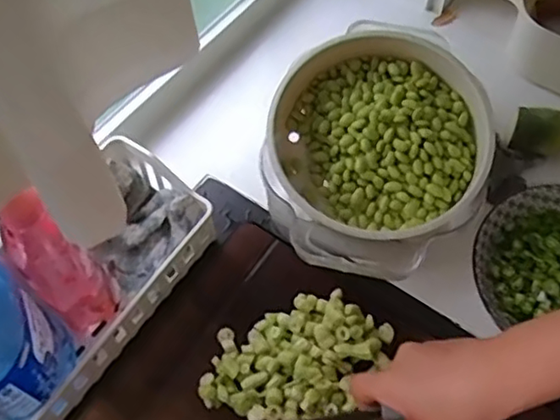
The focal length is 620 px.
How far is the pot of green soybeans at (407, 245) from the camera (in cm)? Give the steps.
Endpoints: (380, 28), (382, 279)
Actual size ≈ 26.0 cm
Apparent size = √((382 - 380)² + (279 - 28)²) = 251 px
Distance from the camera = focal length × actual size / apparent size = 620 × 26.0 / 251 = 64.2 cm
